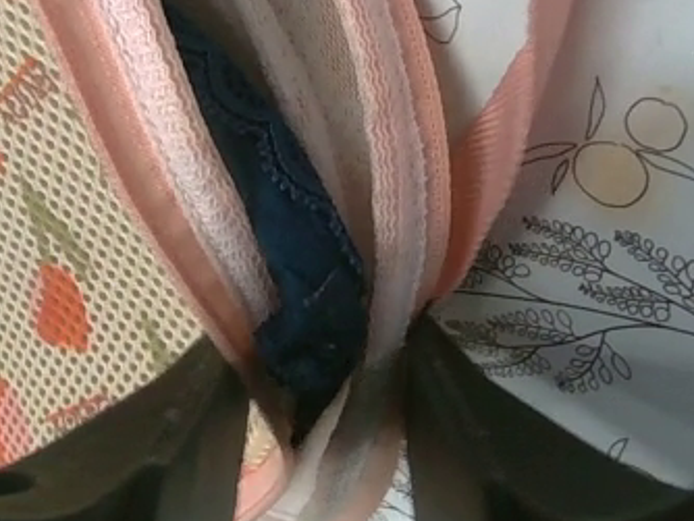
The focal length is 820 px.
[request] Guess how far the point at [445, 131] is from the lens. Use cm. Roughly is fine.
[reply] About 12 cm
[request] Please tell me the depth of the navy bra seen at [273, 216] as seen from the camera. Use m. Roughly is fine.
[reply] About 0.13 m
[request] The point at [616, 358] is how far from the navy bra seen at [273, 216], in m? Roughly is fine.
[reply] About 0.06 m
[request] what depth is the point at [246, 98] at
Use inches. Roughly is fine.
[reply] About 5 in
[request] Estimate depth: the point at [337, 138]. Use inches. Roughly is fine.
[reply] About 5 in
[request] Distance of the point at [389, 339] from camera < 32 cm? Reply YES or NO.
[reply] YES
